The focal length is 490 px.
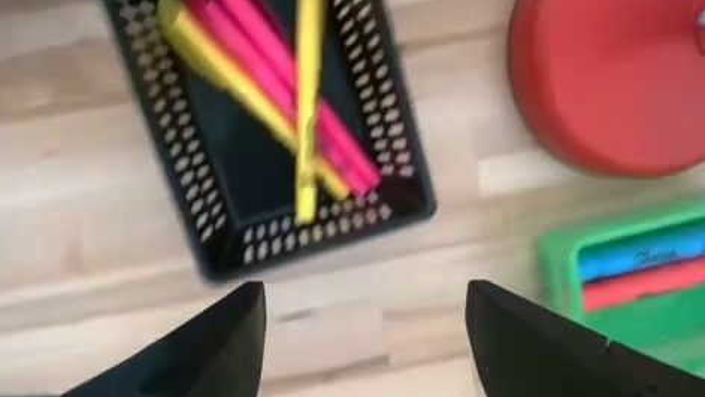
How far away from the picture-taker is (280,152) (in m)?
0.262

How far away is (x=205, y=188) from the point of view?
237 millimetres

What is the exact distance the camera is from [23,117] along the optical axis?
242 millimetres

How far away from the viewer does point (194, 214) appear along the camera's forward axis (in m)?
0.218

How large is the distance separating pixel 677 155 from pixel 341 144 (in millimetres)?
185

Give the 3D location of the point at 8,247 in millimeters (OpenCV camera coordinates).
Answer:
(-186, 26, 249)

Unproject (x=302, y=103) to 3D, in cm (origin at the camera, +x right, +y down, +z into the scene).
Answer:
(-2.5, -4.7, 24.2)

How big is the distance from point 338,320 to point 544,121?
16.0 centimetres

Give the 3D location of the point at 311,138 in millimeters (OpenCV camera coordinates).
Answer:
(-21, -31, 247)

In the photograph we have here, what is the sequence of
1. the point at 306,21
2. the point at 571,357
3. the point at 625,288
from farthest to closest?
1. the point at 625,288
2. the point at 306,21
3. the point at 571,357

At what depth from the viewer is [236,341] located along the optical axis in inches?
3.10

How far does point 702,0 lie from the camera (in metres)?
0.262

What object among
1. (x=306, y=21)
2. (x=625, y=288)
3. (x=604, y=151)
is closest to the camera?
(x=306, y=21)

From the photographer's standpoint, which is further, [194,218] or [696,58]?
[696,58]

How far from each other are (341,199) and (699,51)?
20.5cm

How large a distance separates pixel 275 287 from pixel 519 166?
15.8 cm

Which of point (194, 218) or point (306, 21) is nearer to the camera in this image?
point (194, 218)

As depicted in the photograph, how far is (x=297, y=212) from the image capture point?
9.90 inches

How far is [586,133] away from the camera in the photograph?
0.264 m

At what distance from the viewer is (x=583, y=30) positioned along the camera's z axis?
0.255 m

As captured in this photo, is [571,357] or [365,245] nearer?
[571,357]

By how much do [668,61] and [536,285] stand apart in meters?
0.141

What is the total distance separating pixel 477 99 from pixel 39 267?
260 mm
